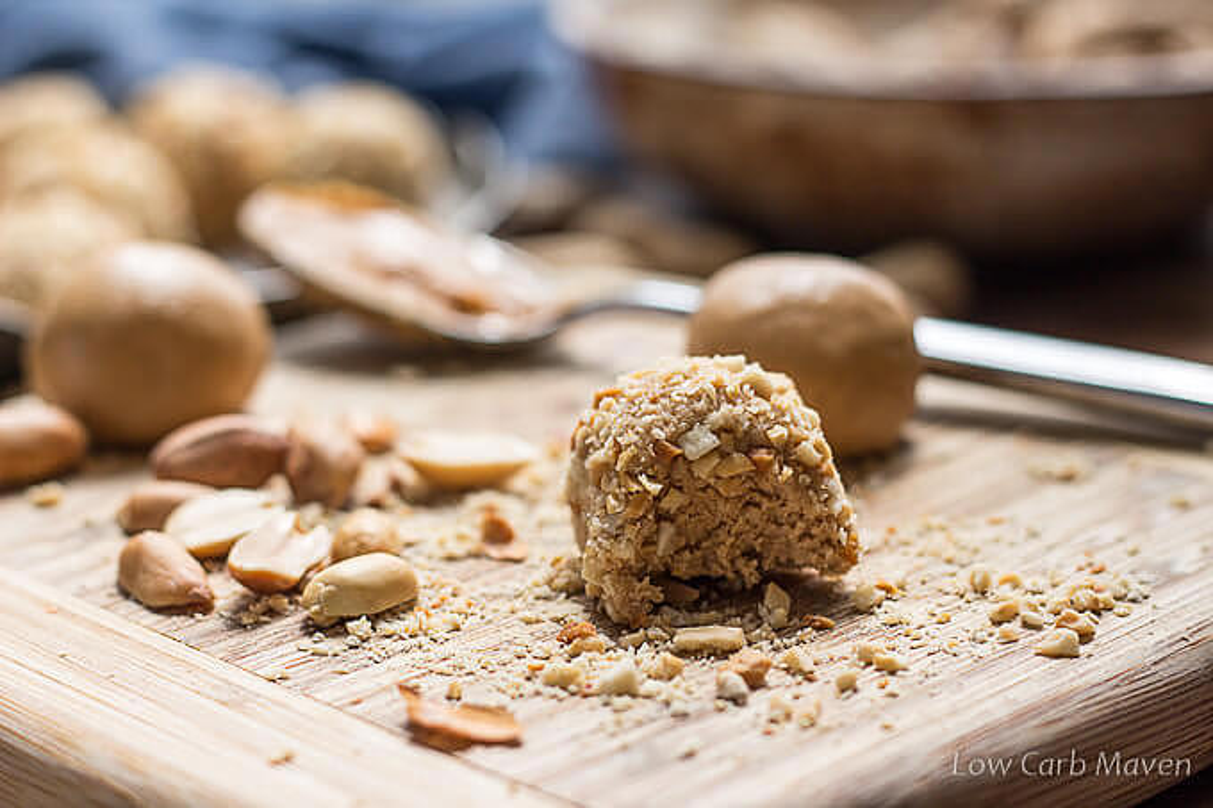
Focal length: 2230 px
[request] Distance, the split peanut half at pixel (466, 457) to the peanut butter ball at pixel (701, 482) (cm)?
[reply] 4.2 centimeters.
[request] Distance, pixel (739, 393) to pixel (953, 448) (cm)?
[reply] 5.0 centimeters.
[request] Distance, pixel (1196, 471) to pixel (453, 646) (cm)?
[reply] 9.4 centimeters.
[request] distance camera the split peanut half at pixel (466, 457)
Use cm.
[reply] 26.0 centimeters.
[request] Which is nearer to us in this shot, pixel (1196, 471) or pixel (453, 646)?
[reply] Pixel (453, 646).
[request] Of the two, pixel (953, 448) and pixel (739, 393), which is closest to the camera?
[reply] Pixel (739, 393).
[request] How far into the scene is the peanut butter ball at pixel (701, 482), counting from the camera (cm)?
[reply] 22.7 centimeters.
